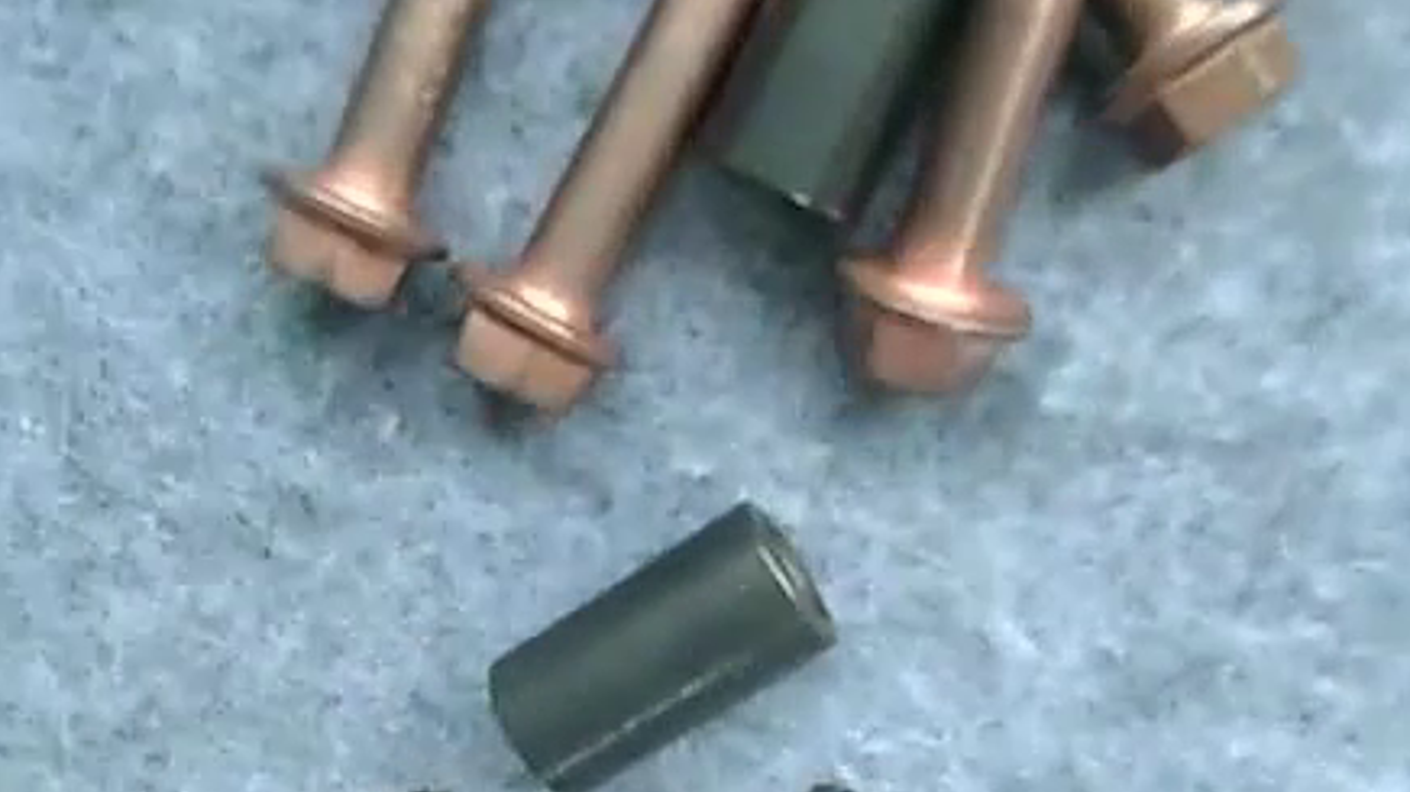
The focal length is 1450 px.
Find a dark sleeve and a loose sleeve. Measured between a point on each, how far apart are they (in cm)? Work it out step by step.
Dark sleeve: at (858, 21), depth ≈ 13.2 cm
Loose sleeve: at (664, 644), depth ≈ 15.0 cm
Difference in the image plane ≈ 6.0 cm
Depth difference = 15.0 - 13.2 = 1.8 cm
Distance = √(difference in the image plane² + depth difference²) = √(6.0² + 1.8²) = 6.3 cm
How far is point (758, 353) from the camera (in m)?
0.154
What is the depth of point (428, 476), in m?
0.163
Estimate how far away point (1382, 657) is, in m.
0.151
